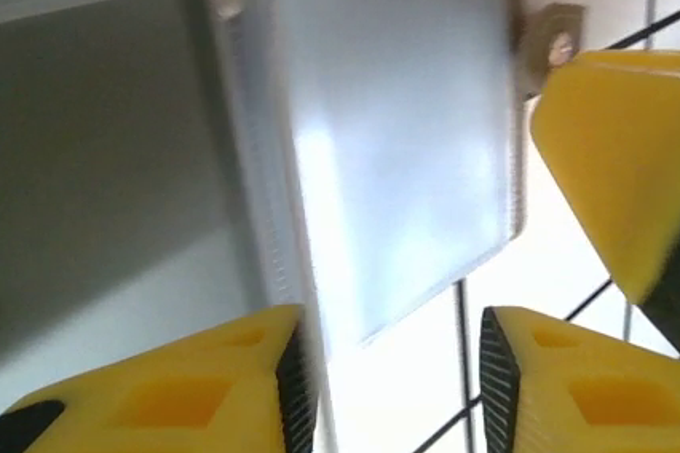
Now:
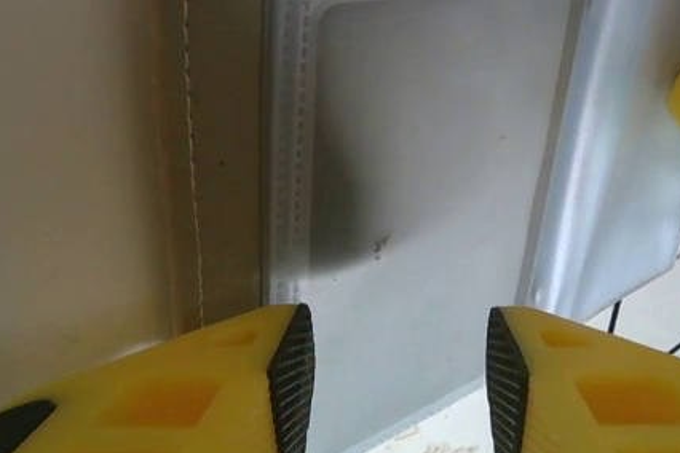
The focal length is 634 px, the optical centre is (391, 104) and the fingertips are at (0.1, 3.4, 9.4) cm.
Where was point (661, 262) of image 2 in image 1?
[488, 244]
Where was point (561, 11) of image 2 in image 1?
[174, 16]
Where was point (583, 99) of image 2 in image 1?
[265, 104]
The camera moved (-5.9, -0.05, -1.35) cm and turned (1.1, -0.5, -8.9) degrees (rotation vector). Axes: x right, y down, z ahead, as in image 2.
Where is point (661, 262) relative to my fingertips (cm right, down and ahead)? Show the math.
Same point in image 1: (488, 244)
Lens distortion: small
Corrected for the turn = (488, 244) rotated by (-1.1, 0.5, 8.9) degrees = (470, 271)
Parallax in x = 470 - 661 = -191 px
Pixels from centre = 470 - 391 = 79 px
Depth = (focal length × move right - pixels from centre × move ahead) / parallax = (634 × (-5.9) - 79 × (-1.35)) / (-191) = (-3740.6 - (-106.65)) / (-191) = -3633.95 / (-191) = 19.0 cm
Right of the camera = (x - centre x) × depth / focal length = (661 - 391) × 19.0 / 634 = 8.1 cm
Down from the camera = (y - centre y) × depth / focal length = (262 - 104) × 19.0 / 634 = 4.7 cm
From the fingertips = (right, down, depth) - fingertips = (8.1, 4.7, 19.0) - (0.1, 3.4, 9.4) = (8.0, 1.3, 9.6) cm
Between the fingers? no
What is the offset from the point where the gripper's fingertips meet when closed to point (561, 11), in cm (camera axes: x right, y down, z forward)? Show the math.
Same point in image 1: (174, 16)
Lens distortion: small
Corrected for the turn = (174, 16) rotated by (-1.1, 0.5, 8.9) degrees = (196, -3)
Parallax in x = 196 - 561 = -365 px
Pixels from centre = 196 - 391 = -195 px
Depth = (focal length × move right - pixels from centre × move ahead) / parallax = (634 × (-5.9) - (-195) × (-1.35)) / (-365) = (-3740.6 - 263.25) / (-365) = -4003.85 / (-365) = 11.0 cm
Right of the camera = (x - centre x) × depth / focal length = (561 - 391) × 11.0 / 634 = 2.9 cm
Down from the camera = (y - centre y) × depth / focal length = (11 - 104) × 11.0 / 634 = -1.6 cm
From the fingertips = (right, down, depth) - fingertips = (2.9, -1.6, 11.0) - (0.1, 3.4, 9.4) = (2.8, -5.0, 1.6) cm
Between the fingers? no
